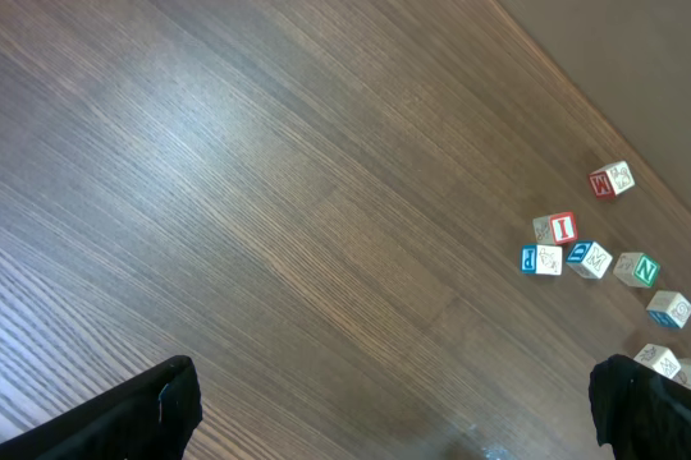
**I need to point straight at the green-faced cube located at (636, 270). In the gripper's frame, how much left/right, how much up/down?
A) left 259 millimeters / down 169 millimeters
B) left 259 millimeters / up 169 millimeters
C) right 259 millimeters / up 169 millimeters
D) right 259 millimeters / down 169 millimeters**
D

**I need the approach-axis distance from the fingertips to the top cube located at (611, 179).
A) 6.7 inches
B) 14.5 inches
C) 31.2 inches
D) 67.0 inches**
B

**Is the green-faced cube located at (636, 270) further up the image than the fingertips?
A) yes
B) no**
A

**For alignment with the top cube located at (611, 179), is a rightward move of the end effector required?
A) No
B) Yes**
B

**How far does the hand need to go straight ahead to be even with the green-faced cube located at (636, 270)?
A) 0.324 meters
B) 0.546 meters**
A

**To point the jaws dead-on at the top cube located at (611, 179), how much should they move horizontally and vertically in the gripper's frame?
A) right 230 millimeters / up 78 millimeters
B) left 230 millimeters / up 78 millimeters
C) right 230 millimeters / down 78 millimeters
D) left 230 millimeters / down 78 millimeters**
C

